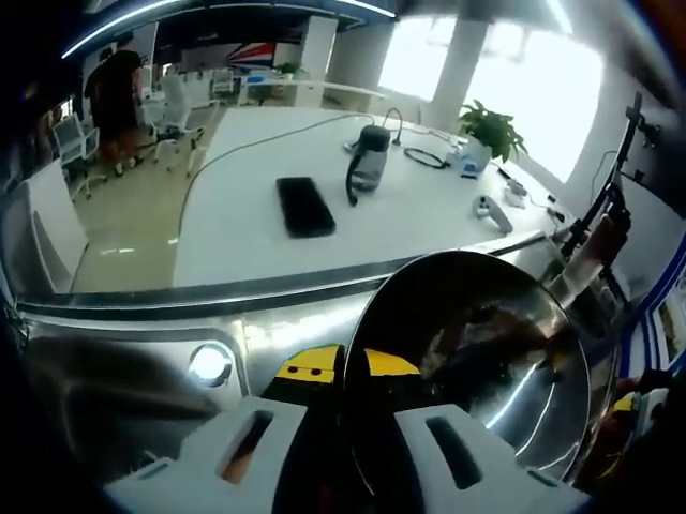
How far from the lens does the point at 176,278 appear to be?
227mm

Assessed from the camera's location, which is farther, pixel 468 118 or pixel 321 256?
pixel 468 118

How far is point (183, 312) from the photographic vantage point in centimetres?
15.9

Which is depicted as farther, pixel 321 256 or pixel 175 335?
pixel 321 256

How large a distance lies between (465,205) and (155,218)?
6.710ft

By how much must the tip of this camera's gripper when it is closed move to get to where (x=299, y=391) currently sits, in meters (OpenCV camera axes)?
(-0.015, 0.000, -0.059)

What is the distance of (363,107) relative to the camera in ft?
11.276

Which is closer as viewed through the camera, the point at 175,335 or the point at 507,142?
the point at 175,335

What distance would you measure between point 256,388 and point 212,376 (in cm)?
3.9

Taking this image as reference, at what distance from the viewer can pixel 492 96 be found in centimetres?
205.9

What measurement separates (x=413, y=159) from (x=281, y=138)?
1.460 ft

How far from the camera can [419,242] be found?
387 mm

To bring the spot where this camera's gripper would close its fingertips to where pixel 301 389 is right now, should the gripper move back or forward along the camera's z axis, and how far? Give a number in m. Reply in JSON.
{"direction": "back", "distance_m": 0.057}

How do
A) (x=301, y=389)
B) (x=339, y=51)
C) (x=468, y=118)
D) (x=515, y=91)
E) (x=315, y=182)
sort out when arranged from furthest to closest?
(x=339, y=51)
(x=515, y=91)
(x=468, y=118)
(x=315, y=182)
(x=301, y=389)

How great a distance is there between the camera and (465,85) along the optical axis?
7.695 feet

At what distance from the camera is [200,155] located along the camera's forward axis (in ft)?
6.603

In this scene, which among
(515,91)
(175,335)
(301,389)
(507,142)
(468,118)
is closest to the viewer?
(301,389)

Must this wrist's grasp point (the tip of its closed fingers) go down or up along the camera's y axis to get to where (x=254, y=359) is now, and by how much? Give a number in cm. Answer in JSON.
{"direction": "down", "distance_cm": 4.1}

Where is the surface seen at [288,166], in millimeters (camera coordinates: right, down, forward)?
(-143, -184, 489)

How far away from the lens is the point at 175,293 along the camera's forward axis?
163 millimetres

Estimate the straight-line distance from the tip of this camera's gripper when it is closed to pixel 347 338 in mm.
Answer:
72

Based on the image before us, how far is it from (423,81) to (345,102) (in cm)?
146.3

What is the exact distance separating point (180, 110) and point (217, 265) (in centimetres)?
203.2

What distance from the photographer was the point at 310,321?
193mm

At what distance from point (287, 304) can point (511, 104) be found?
3.201m

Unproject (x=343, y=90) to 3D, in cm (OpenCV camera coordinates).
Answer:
(-12.9, -282.3, 342.4)

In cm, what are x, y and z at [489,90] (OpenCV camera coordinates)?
(184.0, -206.7, 205.7)
